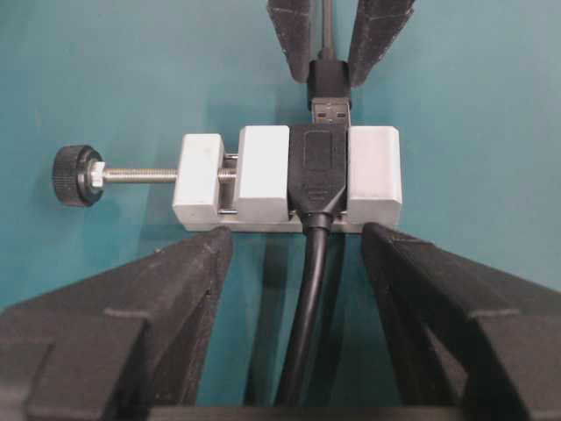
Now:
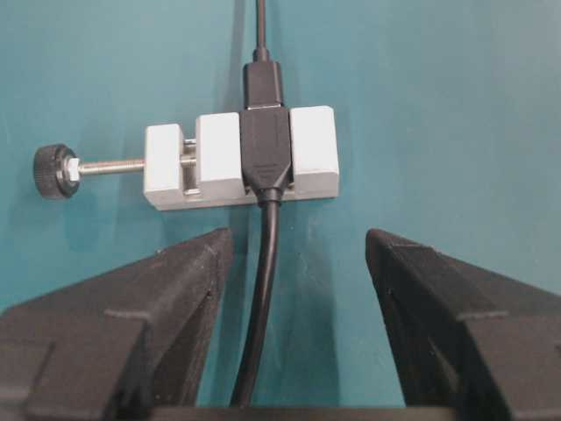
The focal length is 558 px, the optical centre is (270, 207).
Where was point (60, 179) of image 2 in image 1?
[81, 183]
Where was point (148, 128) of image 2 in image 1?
[186, 136]
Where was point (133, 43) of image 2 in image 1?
[180, 48]
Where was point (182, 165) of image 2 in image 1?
[220, 180]
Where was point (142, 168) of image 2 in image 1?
[174, 180]
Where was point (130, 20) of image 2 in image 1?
[178, 25]
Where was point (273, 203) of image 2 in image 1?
[321, 230]
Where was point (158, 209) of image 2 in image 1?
[187, 228]
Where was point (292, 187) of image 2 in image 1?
[343, 216]
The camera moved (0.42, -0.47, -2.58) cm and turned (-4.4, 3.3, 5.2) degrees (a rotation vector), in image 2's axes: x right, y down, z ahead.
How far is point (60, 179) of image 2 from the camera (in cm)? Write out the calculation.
In image 1: (81, 183)
Lens distortion: small
With the camera's turn undone = (81, 183) rotated by (4.4, -3.3, -5.2) degrees = (40, 158)
Disparity in y = 158 − 179 = -21 px
Pixels from centre = 158 − 207 = -49 px
Depth = (focal length × move down − pixels from centre × move ahead) / disparity = (558 × (-0.47) − (-49) × (-2.58)) / (-21) = (-262.26 − 126.42) / (-21) = -388.68 / (-21) = 18.5 cm
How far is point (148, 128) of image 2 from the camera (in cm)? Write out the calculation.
In image 1: (186, 136)
Lens distortion: small
With the camera's turn undone = (186, 136) rotated by (4.4, -3.3, -5.2) degrees = (143, 101)
Disparity in y = 101 − 128 = -27 px
Pixels from centre = 101 − 207 = -106 px
Depth = (focal length × move down − pixels from centre × move ahead) / disparity = (558 × (-0.47) − (-106) × (-2.58)) / (-27) = (-262.26 − 273.48) / (-27) = -535.74 / (-27) = 19.8 cm
